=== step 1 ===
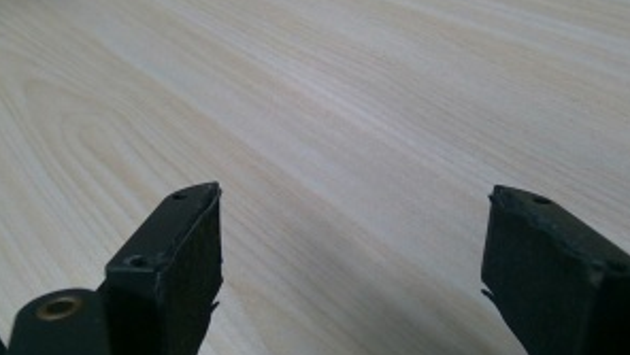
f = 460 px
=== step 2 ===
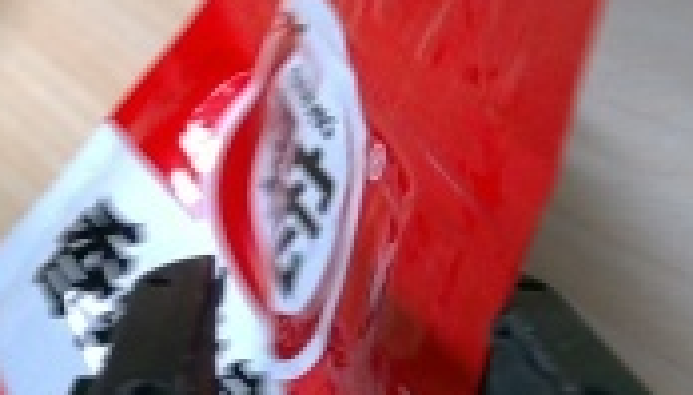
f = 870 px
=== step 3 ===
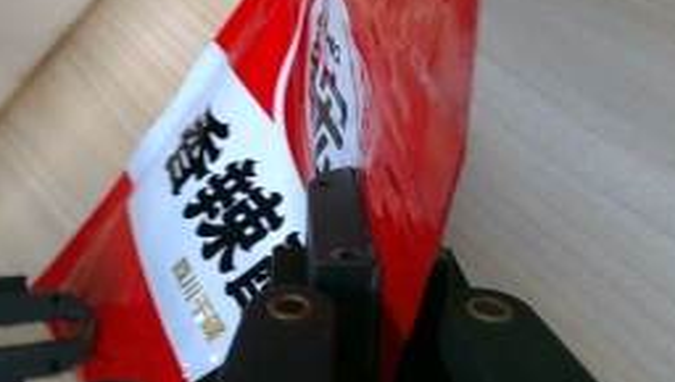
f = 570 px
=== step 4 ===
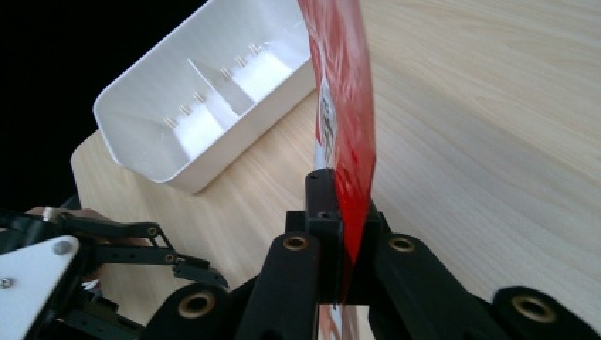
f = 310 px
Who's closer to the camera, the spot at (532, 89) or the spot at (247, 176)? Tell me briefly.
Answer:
The spot at (532, 89) is closest.
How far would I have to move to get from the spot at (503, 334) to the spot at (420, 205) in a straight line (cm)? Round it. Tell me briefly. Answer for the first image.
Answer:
Around 4 cm.
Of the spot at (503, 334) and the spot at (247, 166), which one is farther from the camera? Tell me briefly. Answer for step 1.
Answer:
The spot at (247, 166) is the farther one.
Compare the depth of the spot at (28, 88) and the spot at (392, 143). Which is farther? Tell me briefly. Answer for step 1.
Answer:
That would be the spot at (28, 88).
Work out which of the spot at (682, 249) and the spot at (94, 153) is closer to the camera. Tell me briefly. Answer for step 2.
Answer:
That would be the spot at (682, 249).
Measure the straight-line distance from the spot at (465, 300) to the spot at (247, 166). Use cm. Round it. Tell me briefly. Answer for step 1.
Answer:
8 cm or so.
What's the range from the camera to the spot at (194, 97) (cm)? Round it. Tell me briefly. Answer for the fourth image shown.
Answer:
Roughly 41 cm.
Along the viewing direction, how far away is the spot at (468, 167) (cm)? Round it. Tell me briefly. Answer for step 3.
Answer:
About 18 cm from the camera.
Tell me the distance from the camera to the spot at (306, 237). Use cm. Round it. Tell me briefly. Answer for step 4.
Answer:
7 cm.
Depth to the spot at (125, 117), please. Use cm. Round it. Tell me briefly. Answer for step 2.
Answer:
Depth: 21 cm.
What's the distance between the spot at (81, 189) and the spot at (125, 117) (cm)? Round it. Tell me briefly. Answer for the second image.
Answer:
Roughly 2 cm in a straight line.
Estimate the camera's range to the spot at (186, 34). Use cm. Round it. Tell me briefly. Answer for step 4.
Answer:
About 36 cm.
